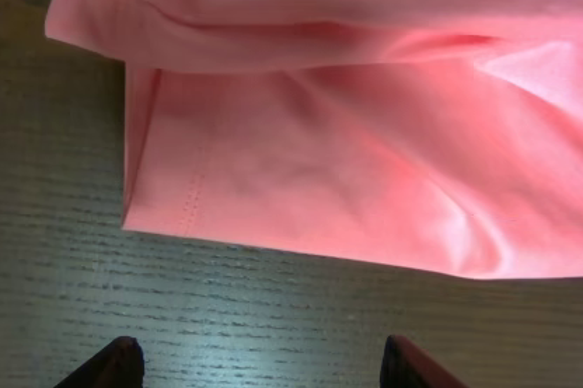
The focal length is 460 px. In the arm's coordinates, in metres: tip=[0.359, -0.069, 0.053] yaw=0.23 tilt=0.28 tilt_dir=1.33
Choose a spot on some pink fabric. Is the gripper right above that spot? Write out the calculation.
Pink fabric: at (412, 105)
Going straight down, the gripper lands at: (227, 259)
Offset right in the picture ≈ 0.059 m
Offset up in the picture ≈ 0.053 m
Picture right, in the arm's axes = (cos(yaw), sin(yaw)) = (cos(0.23), sin(0.23)) = (0.974, 0.228)
Picture up, in the arm's axes = (-sin(yaw), cos(yaw)) = (-0.228, 0.974)
Move = offset right × picture right + offset up × picture up = 0.059 × (0.974, 0.228) + 0.053 × (-0.228, 0.974) = (0.045, 0.065) m
Target = tip + move = (0.359, -0.069) + (0.045, 0.065) = (0.404, -0.004) m
Length of the move = √(0.045² + 0.065²) = 0.079 m
Lined up (within 0.02 m)? 0.079 ≥ 0.02, so no
